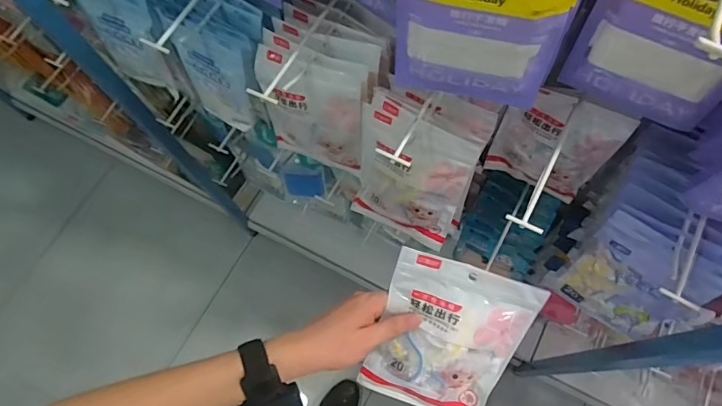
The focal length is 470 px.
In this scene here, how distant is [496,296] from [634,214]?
219 mm

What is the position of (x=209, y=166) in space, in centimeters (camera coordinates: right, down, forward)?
(-43.0, -10.4, 141.1)

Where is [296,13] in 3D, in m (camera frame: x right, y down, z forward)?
(-0.087, -0.262, 0.680)

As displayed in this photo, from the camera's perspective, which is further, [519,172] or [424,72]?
[519,172]

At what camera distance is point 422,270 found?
0.494 metres

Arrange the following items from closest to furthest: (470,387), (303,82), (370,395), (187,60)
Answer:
(470,387) → (303,82) → (187,60) → (370,395)

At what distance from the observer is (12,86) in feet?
6.226

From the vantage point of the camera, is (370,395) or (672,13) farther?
(370,395)

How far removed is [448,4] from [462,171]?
258mm

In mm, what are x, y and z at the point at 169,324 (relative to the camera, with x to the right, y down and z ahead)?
(-668, 431, 1712)

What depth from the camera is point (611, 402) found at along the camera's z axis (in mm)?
1342

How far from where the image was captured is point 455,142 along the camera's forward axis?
589 mm

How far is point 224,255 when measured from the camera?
5.634ft

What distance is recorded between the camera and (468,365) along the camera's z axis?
52.4 centimetres

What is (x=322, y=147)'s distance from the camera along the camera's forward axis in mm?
760

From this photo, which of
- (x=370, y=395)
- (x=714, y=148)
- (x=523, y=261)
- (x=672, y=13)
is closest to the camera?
(x=672, y=13)

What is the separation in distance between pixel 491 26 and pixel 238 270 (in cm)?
145.1

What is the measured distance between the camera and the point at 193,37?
2.302ft

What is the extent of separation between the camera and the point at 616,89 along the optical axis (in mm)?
474

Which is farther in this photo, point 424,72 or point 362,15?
point 362,15

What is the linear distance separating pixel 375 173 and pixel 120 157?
4.742 feet

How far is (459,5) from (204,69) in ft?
1.561

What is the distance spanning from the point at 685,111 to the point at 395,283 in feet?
1.118
